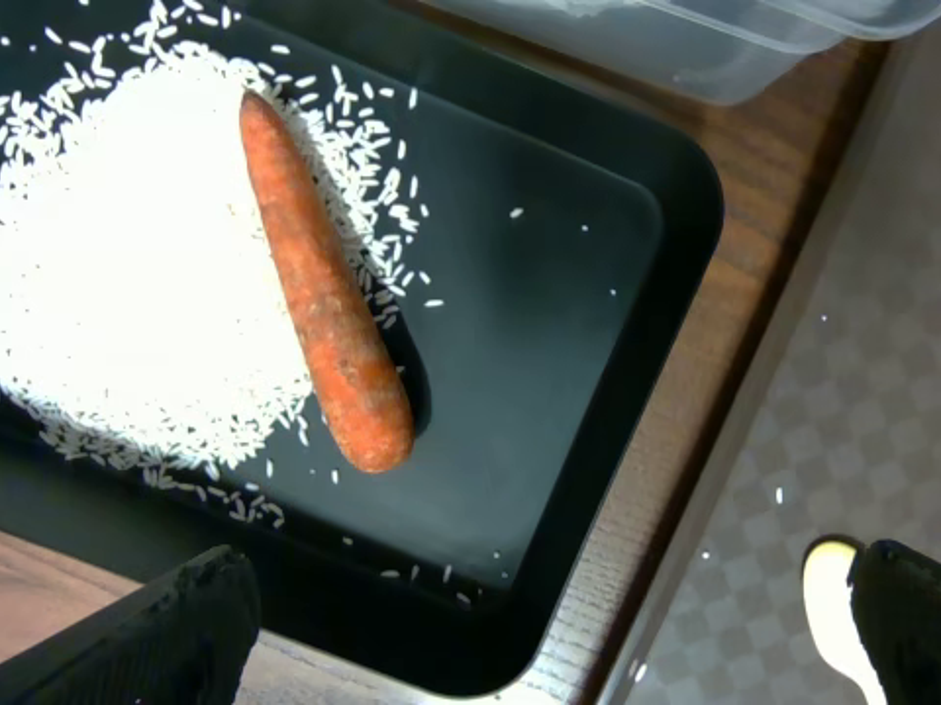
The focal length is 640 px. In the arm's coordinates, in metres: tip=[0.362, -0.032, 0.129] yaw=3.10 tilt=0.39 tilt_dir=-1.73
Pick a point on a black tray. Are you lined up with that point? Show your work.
Black tray: at (534, 359)
Spot straight below the gripper: (528, 422)
Offset right in the image ≈ 0.002 m
Offset up in the image ≈ 0.023 m
Image right, in the arm's axes = (cos(yaw), sin(yaw)) = (cos(3.10), sin(3.10)) = (-0.999, 0.042)
Image up, in the arm's axes = (-sin(yaw), cos(yaw)) = (-0.042, -0.999)
Move = offset right * image right + offset up * image up = 0.002 * (-0.999, 0.042) + 0.023 * (-0.042, -0.999) = (-0.003, -0.023) m
Goal = tip + move = (0.362, -0.032) + (-0.003, -0.023) = (0.359, -0.055) m
Length of the move = sqrt((-0.003)^2 + (-0.023)^2) = 0.023 m
Lined up (within 0.02 m)? 0.023 >= 0.02, so no
